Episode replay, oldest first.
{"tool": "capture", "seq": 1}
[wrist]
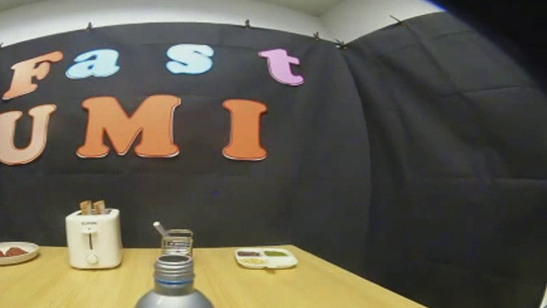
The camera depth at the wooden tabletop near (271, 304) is 435 mm.
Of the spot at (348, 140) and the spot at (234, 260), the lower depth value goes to the spot at (234, 260).
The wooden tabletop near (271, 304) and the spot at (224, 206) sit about 500 mm from each other.
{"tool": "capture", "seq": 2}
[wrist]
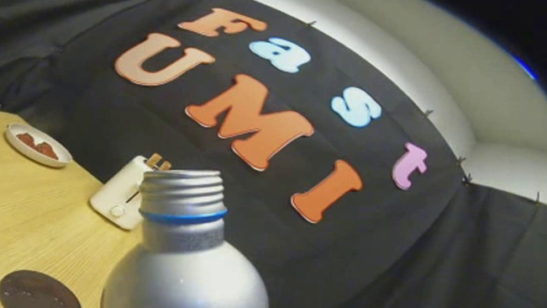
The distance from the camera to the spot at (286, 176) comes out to 863 mm.
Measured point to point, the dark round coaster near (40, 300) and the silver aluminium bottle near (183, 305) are 245 mm apart.
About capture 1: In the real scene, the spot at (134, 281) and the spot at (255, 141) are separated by 658 mm, point to point.
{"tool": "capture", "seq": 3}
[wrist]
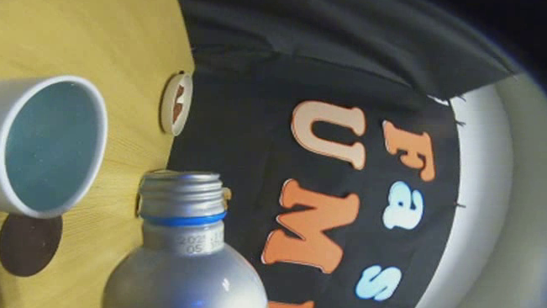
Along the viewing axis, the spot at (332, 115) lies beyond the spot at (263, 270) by 154 mm.
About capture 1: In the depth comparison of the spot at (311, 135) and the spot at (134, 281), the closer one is the spot at (134, 281).
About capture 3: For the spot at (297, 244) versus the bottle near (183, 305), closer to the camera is the bottle near (183, 305).
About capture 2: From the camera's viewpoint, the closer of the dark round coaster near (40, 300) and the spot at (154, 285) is the spot at (154, 285).
